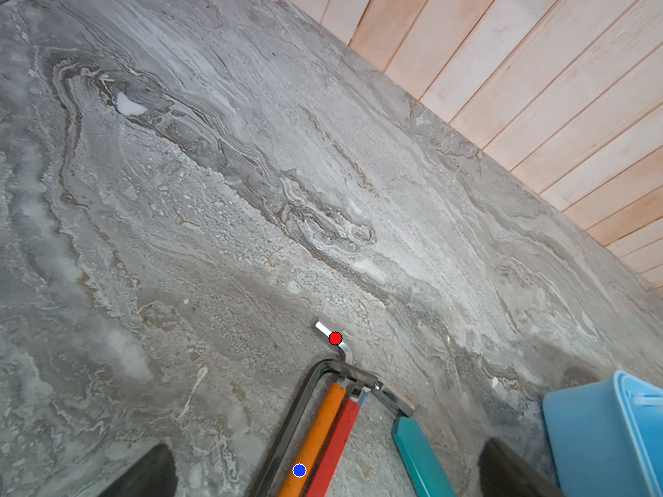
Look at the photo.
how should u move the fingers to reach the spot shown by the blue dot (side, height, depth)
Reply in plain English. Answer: 0.015 metres left, 0.088 metres down and 0.056 metres forward, gripper frame.
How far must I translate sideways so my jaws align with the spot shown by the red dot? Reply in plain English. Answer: From here, 0.009 metres right.
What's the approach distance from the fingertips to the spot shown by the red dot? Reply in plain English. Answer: The spot shown by the red dot: 0.129 metres.
